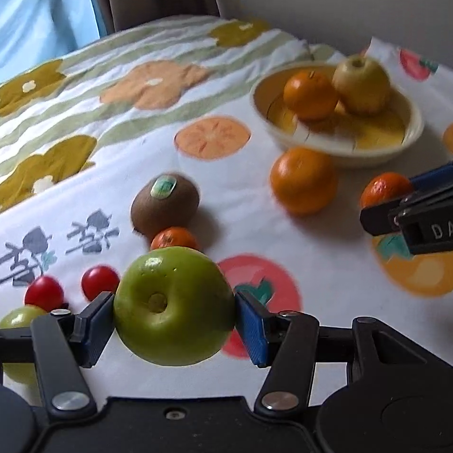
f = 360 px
> The red cherry tomato at pixel x=101, y=278 won't move. To reach it, does the kiwi go up or down in the image?
A) down
B) up
A)
> To bring the green apple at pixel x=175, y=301 to the red cherry tomato at pixel x=101, y=278, should the robot move it toward the left or the right side of the image?
A) left
B) right
A)
> The green apple is the goal; which way does the kiwi move relative to the camera: farther or closer?
A) farther
B) closer
B)
> relative to the camera, is the red cherry tomato at pixel x=101, y=278 farther or closer than the green apple?
A) closer
B) farther
B)
> To reach the green apple in this image, which way should the kiwi go vertically?
A) down
B) up
A)
> With respect to the kiwi, is the red cherry tomato at pixel x=101, y=278 on the right or the left as seen in the photo?
A) left
B) right
A)
> Is the green apple wider than 0.1 m in width?
A) Yes
B) No
B)
